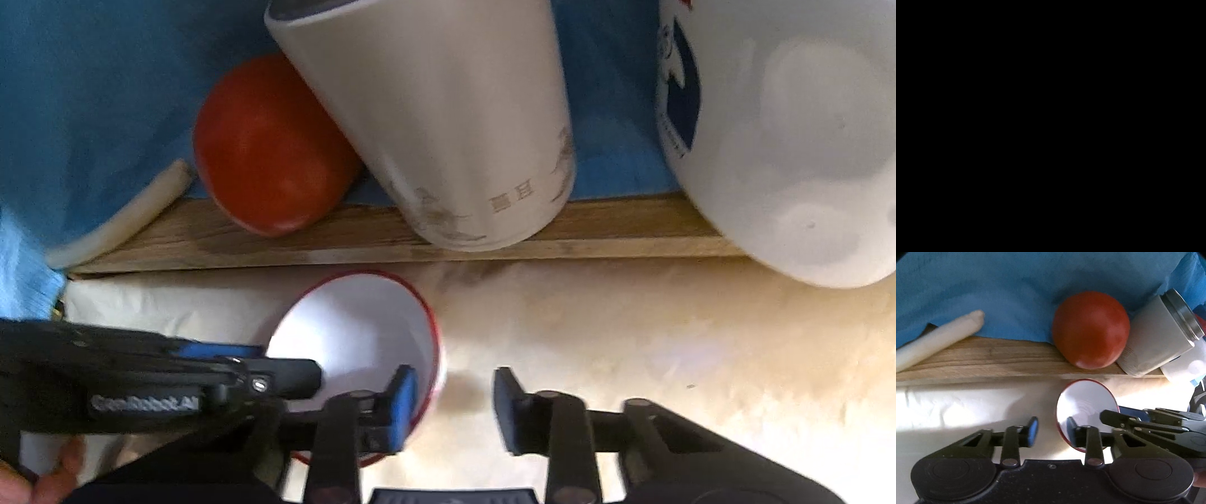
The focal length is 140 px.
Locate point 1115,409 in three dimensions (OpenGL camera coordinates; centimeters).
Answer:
(8.3, -3.2, -17.8)

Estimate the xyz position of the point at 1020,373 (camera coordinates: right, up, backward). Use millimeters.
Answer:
(-29, 10, -131)

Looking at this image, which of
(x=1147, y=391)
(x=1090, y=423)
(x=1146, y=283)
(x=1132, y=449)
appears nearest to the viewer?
(x=1132, y=449)

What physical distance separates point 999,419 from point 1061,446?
0.085 metres

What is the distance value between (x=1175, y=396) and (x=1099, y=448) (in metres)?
0.321

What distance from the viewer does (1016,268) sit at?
8.6cm

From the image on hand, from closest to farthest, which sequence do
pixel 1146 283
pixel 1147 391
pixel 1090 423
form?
pixel 1146 283 → pixel 1090 423 → pixel 1147 391

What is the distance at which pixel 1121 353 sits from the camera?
6.22 inches

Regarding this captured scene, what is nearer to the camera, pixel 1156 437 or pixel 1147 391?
pixel 1156 437

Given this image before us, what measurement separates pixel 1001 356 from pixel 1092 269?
11.2cm

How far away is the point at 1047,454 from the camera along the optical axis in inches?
6.64

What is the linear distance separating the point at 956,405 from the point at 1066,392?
0.137 meters

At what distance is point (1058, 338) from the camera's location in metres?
0.132

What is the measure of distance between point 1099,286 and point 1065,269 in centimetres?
3.4

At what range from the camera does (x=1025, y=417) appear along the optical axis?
0.177 m

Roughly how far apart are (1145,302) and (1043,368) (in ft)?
0.426

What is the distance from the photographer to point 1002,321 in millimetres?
124

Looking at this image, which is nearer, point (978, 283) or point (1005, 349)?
point (978, 283)

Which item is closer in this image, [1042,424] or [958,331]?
[958,331]

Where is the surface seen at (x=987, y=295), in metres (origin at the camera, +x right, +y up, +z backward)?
(-0.060, 0.083, -0.106)

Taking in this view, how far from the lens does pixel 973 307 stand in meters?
0.111

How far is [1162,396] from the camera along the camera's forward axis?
0.246 m

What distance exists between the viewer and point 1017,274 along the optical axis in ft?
0.304
